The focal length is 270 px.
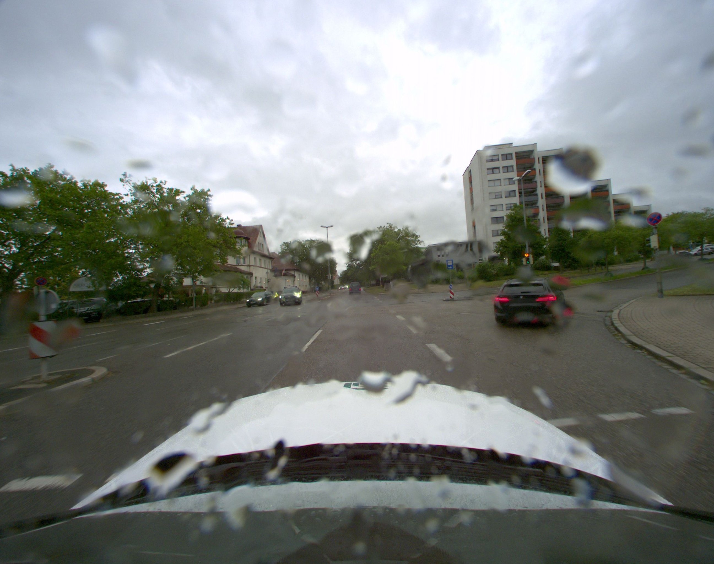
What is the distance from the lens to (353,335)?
8.05 m

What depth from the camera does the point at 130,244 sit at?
72.9 ft

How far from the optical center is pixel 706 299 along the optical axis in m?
10.5

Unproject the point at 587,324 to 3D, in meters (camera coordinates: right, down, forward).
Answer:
(6.89, 1.33, 8.14)

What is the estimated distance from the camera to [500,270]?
147 feet

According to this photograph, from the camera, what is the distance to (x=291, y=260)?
226ft

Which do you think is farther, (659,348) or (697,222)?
(697,222)

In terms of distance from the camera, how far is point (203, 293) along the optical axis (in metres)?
33.9

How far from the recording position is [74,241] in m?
18.0

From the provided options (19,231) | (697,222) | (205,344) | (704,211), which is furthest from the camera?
(704,211)

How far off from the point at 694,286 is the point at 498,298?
1475 cm

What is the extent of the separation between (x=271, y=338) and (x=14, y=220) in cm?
2394

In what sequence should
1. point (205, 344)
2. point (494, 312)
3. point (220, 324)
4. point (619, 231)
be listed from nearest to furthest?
point (205, 344), point (494, 312), point (220, 324), point (619, 231)

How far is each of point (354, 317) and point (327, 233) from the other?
2959 cm

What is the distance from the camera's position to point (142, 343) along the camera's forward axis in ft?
17.0

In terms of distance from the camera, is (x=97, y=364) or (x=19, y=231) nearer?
(x=97, y=364)

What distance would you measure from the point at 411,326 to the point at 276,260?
55.1 m

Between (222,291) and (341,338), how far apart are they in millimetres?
36043

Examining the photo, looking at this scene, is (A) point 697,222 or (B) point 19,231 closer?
(B) point 19,231

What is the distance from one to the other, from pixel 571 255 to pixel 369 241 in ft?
119

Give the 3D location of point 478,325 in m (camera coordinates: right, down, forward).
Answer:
(3.80, 1.44, 8.70)

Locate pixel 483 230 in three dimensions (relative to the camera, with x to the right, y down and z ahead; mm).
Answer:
(25595, -10250, 56077)

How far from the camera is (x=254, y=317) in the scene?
15.5 meters
